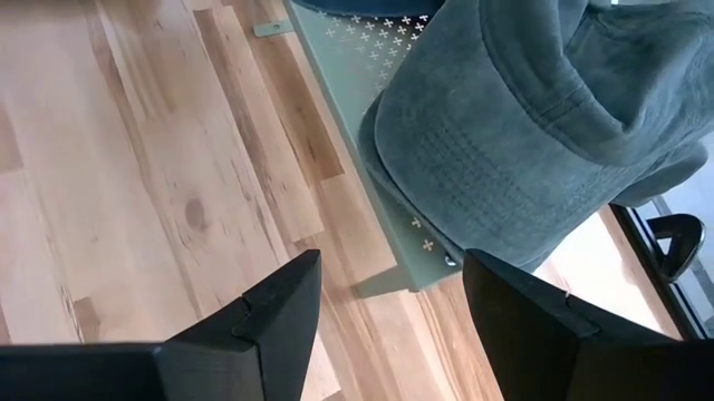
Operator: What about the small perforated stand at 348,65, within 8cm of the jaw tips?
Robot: no
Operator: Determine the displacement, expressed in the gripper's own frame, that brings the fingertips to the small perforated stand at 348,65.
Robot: 2.1cm to the left; 5.5cm up; 17.0cm forward
